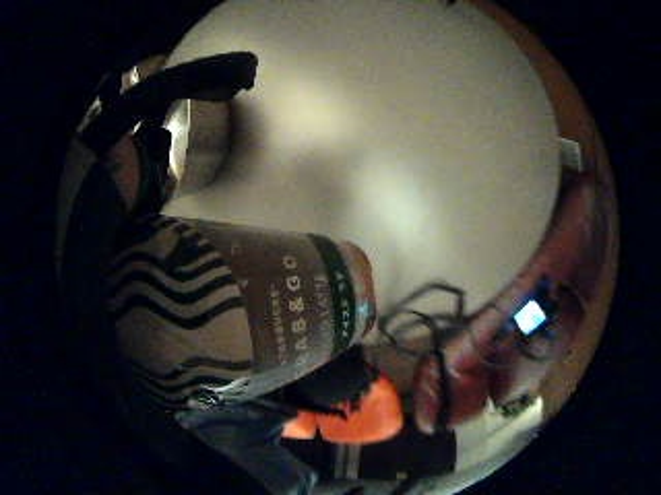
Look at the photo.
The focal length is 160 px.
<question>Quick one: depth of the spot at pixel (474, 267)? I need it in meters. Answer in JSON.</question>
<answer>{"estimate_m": 0.195}</answer>
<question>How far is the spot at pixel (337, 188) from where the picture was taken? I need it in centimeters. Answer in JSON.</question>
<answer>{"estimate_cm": 16.9}</answer>
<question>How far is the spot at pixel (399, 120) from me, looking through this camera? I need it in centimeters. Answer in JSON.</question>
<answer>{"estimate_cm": 12.4}</answer>
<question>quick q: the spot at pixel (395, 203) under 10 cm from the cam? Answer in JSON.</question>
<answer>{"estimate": false}</answer>
